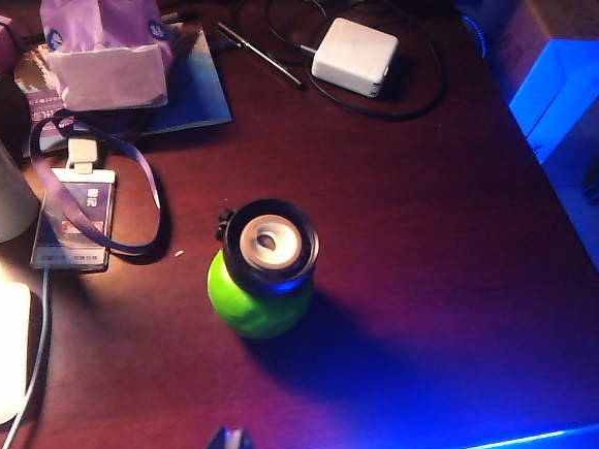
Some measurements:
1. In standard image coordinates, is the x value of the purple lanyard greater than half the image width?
no
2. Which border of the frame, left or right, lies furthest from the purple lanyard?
right
